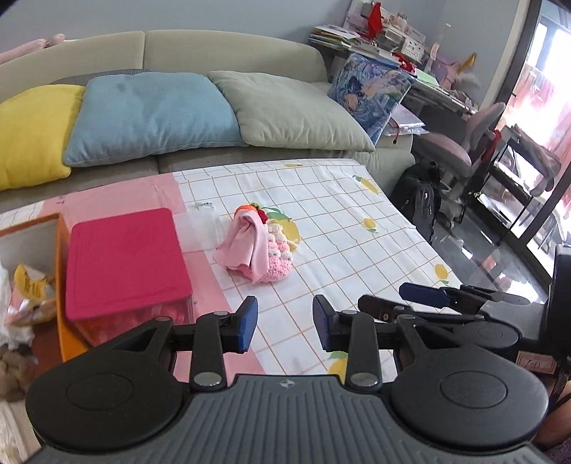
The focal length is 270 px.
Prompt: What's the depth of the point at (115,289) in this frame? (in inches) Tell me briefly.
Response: The point at (115,289) is at a depth of 7.5in.

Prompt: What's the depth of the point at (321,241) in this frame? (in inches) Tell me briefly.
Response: The point at (321,241) is at a depth of 18.8in.

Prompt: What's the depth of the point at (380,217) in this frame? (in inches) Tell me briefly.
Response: The point at (380,217) is at a depth of 23.3in.

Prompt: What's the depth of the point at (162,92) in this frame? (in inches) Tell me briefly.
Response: The point at (162,92) is at a depth of 21.3in.

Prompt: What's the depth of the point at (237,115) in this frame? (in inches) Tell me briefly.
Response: The point at (237,115) is at a depth of 24.4in.

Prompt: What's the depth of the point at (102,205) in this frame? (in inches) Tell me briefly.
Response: The point at (102,205) is at a depth of 15.8in.

